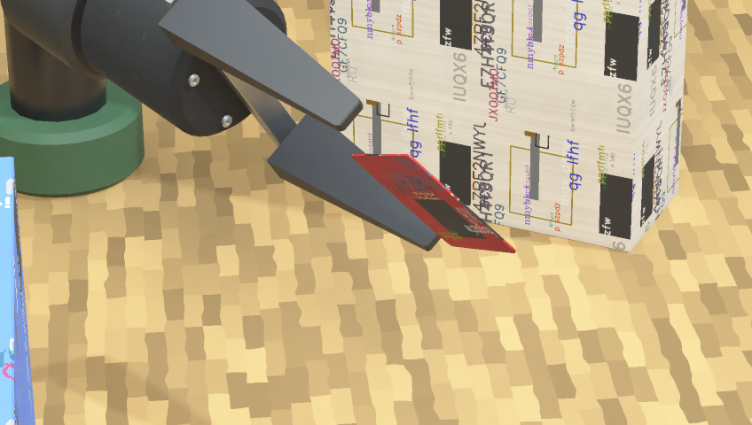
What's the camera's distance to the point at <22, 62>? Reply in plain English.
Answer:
The estimated depth of the point at <22, 62> from the camera is 1.31 meters.
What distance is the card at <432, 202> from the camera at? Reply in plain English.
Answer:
Along the camera's viewing axis, the card at <432, 202> is 1.01 meters out.
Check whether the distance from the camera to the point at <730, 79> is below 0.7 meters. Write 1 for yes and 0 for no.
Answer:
0
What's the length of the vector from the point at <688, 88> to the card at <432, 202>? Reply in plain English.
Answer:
As the crow flies, the point at <688, 88> to the card at <432, 202> is 0.45 meters.
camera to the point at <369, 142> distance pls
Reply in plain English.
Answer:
The camera depth at the point at <369, 142> is 1.31 meters.
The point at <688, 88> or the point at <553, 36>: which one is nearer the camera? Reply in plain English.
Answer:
In this photo, of the point at <688, 88> and the point at <553, 36>, the one closer to the camera is the point at <553, 36>.
